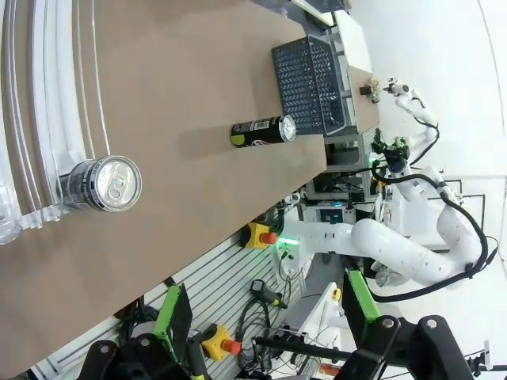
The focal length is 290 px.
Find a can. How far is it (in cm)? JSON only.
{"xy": [275, 130], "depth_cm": 57.3}
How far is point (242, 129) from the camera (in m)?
0.62
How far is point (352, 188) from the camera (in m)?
2.73
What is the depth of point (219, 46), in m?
0.60
